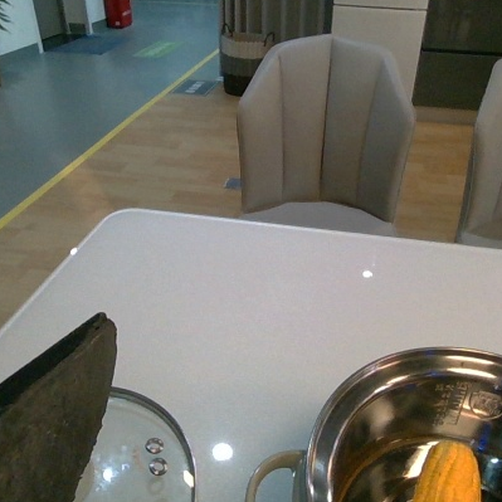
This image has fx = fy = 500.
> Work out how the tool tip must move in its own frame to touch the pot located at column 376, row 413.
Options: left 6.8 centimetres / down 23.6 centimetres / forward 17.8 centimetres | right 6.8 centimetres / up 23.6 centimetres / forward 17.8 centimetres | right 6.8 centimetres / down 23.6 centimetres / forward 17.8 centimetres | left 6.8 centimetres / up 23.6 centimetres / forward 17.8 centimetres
right 6.8 centimetres / down 23.6 centimetres / forward 17.8 centimetres
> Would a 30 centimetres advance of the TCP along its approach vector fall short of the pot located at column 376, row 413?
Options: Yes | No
No
